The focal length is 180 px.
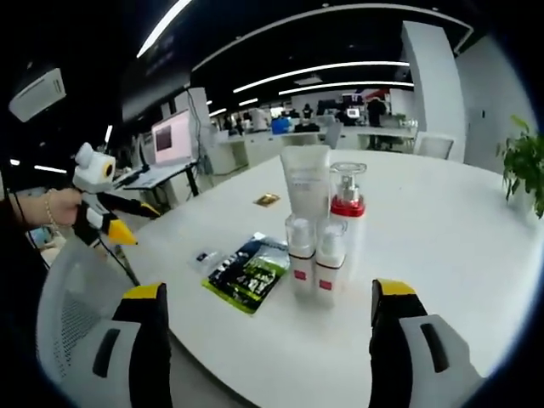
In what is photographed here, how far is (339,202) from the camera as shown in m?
0.181

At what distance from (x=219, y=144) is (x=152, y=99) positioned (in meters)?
3.130

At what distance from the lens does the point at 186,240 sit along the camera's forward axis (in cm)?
40.8

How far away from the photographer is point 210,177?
370.1 cm

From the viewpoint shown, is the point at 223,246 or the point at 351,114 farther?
the point at 351,114

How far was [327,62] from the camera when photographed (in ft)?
11.003

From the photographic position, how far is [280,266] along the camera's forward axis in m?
0.284

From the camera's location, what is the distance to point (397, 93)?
118.94 inches

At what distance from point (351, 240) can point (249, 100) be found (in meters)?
5.722

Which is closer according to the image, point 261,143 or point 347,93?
point 261,143

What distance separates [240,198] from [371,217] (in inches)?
15.96

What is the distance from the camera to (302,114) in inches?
193.81

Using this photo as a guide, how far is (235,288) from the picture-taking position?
25.5 cm

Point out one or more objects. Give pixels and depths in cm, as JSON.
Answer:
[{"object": "monitor", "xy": [172, 136], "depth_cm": 73.0}]

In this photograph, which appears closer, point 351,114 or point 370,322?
point 370,322

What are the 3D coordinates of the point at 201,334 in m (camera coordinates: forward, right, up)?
(0.184, -0.092, -0.175)

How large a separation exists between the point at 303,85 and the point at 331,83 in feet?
2.723

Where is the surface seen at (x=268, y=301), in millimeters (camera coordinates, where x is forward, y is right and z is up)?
(229, -1, -136)
